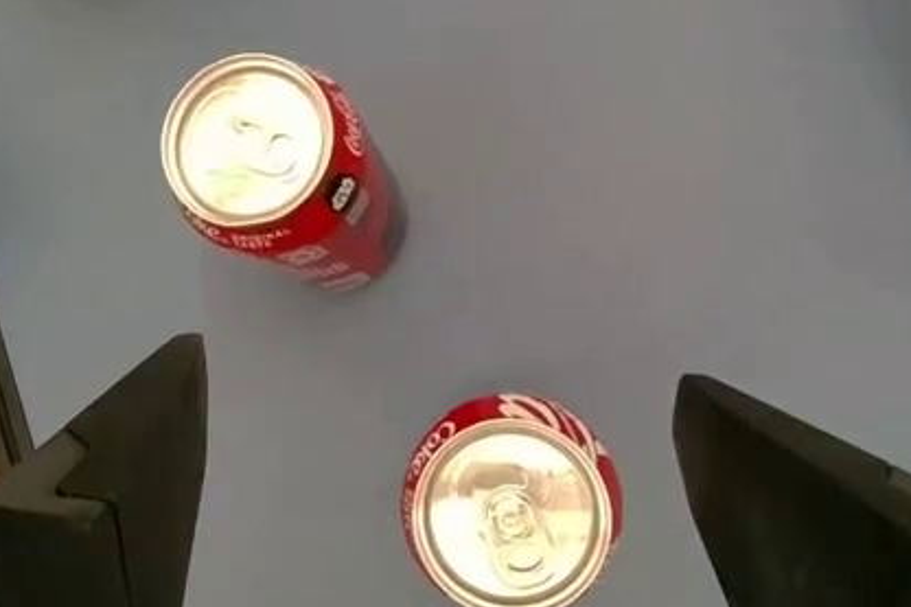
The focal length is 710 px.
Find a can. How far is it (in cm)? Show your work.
Position in the image: (509, 489)
Opposite edges: (433, 427), (591, 585)
Size in pixels = √((591 - 433)² + (585 - 427)²) = 223 px
Actual size ≈ 5.9 cm
Distance from the camera = focal length × actual size / size in pixels = 710 × 5.9 / 223 = 18.8 cm
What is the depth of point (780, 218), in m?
0.306
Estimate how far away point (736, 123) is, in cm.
31.3
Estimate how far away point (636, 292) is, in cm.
30.9
